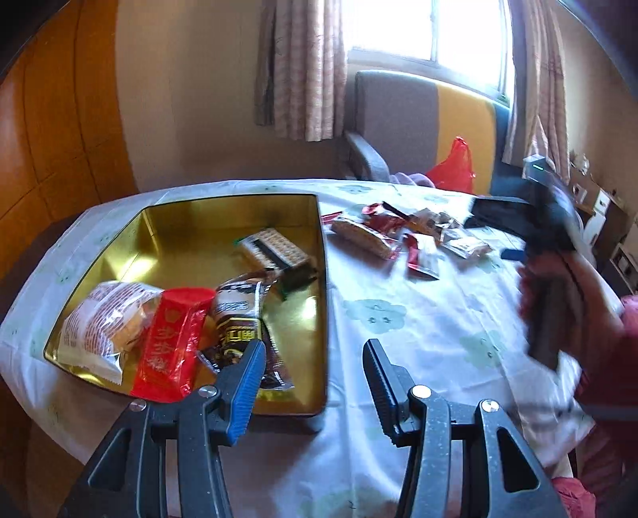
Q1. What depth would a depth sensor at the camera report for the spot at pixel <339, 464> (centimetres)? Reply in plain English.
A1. Looks like 13.5 cm.

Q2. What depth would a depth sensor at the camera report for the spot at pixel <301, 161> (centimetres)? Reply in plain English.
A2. Roughly 130.8 cm from the viewpoint.

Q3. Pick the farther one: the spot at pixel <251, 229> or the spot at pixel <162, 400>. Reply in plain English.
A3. The spot at pixel <251, 229> is the more distant one.

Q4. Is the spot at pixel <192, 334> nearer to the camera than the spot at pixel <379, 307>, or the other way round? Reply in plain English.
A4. The spot at pixel <192, 334>, it seems.

